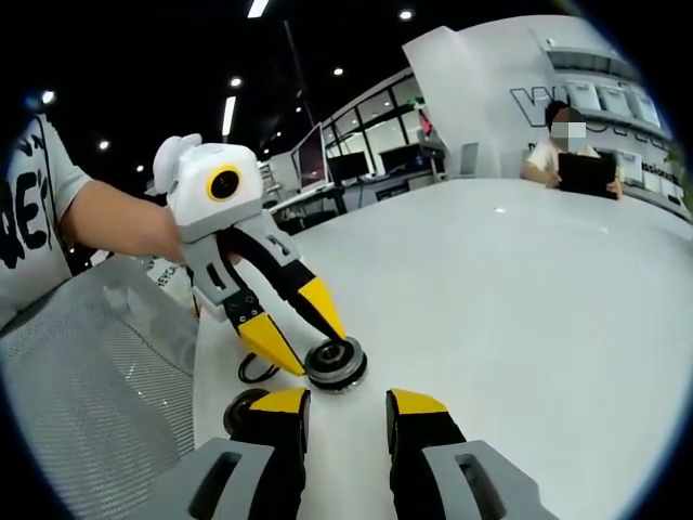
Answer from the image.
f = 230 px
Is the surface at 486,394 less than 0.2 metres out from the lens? yes
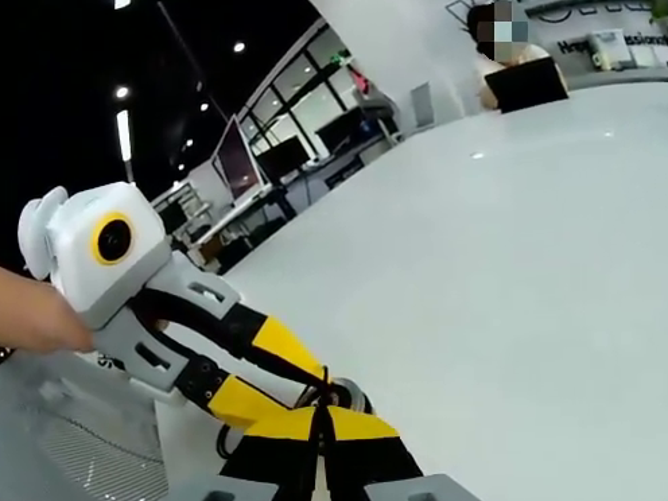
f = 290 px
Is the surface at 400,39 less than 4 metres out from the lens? yes
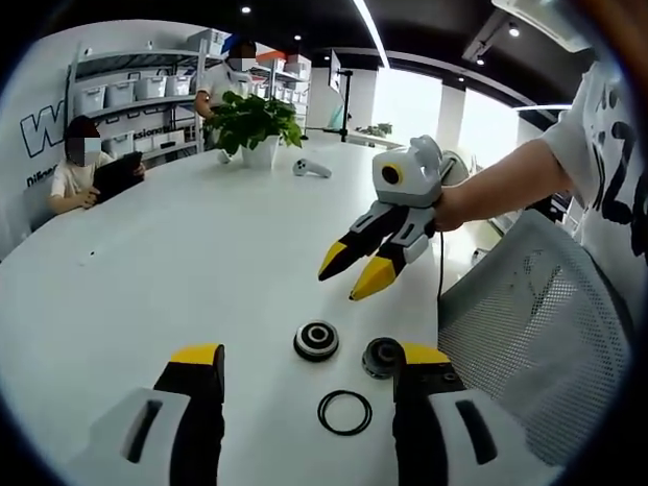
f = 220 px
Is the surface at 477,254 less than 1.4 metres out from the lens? no
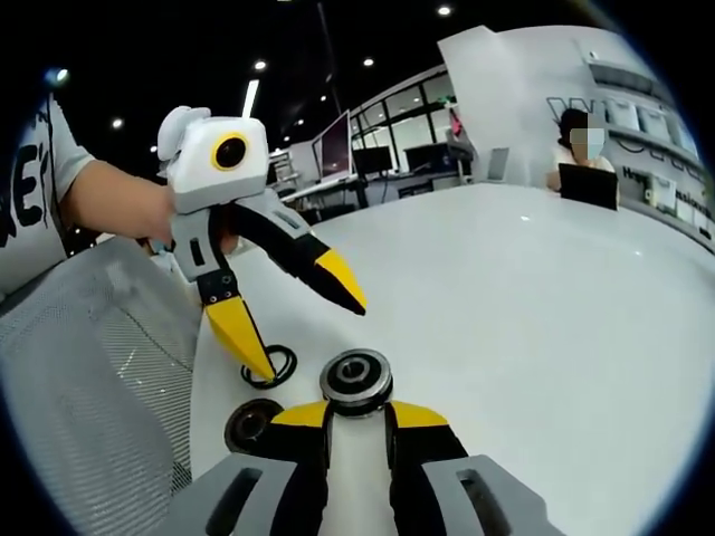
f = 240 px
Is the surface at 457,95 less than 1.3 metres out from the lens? no
